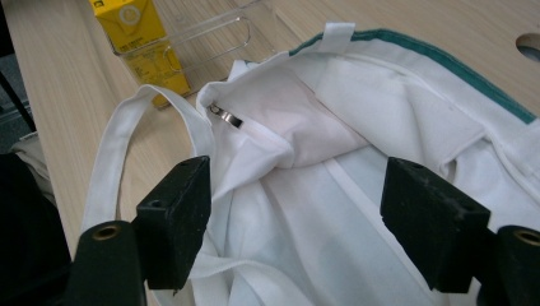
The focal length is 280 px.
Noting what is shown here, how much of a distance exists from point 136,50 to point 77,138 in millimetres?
125

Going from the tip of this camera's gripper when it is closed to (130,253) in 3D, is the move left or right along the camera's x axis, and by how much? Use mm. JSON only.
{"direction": "left", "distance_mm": 38}

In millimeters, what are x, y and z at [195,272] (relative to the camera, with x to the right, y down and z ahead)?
(-48, 77, 177)

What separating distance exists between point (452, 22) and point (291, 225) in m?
0.318

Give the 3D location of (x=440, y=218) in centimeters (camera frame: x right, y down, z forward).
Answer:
(4.3, 1.7, 6.9)

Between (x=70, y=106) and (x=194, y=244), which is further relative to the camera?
(x=70, y=106)

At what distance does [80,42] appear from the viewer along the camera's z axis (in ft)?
1.156

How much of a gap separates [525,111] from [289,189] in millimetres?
177

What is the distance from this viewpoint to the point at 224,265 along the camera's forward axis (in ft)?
0.584

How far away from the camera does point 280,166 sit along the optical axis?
0.238 m

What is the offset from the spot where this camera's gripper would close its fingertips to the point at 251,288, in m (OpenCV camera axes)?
(-0.021, 0.086, 0.075)

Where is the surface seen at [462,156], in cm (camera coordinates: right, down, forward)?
(13.4, 0.2, 19.0)

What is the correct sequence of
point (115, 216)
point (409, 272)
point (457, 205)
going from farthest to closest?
point (115, 216) → point (409, 272) → point (457, 205)

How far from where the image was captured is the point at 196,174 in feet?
0.281

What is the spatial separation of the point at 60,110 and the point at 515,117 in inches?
16.36

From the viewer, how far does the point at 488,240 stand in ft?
0.211

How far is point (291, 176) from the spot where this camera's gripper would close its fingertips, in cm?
13.9

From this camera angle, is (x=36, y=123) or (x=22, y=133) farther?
(x=22, y=133)

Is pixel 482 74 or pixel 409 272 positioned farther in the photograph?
pixel 482 74

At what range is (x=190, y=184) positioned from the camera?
8.0 centimetres

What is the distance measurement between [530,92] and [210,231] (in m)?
0.340

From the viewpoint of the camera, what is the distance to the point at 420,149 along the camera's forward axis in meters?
0.220

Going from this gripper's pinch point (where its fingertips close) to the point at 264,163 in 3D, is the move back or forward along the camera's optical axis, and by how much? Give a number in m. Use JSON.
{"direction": "forward", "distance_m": 0.105}

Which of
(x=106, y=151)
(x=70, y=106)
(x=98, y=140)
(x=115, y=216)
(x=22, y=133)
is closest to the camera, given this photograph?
(x=115, y=216)

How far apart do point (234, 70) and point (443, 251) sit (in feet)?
0.800

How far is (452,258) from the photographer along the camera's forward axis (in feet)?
0.220

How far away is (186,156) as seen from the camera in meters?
0.268
